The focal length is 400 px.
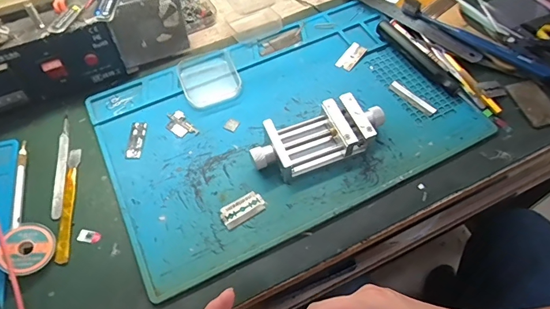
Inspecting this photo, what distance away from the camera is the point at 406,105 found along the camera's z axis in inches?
16.78

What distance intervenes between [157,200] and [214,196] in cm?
5.4

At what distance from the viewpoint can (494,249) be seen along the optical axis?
24.36 inches

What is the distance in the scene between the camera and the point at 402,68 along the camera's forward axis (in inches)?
17.81

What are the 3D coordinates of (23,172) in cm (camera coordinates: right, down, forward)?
(-24.8, 1.8, 39.3)

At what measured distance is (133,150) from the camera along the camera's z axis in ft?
1.33

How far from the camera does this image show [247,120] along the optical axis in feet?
1.40

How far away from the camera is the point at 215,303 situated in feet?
0.96

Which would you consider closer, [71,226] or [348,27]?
[71,226]

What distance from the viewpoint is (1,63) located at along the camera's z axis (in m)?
0.38

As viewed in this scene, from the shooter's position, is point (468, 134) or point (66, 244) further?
point (468, 134)

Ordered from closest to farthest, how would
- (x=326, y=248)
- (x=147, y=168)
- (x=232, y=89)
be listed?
(x=326, y=248)
(x=147, y=168)
(x=232, y=89)

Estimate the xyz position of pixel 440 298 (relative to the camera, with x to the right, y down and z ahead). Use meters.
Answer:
(0.267, 0.232, 0.643)

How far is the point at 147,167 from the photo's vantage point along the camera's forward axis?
1.304ft

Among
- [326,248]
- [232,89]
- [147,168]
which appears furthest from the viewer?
[232,89]

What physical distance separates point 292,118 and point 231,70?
0.303 feet

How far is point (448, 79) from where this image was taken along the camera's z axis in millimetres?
428

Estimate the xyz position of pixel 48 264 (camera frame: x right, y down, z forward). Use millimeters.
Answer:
(-198, 96, 347)

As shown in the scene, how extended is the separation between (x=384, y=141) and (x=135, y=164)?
0.25m

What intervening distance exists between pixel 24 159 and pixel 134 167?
4.44 inches

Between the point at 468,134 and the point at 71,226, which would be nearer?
the point at 71,226

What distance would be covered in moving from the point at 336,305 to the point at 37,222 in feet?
0.90

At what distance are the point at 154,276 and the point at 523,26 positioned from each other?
48.5cm
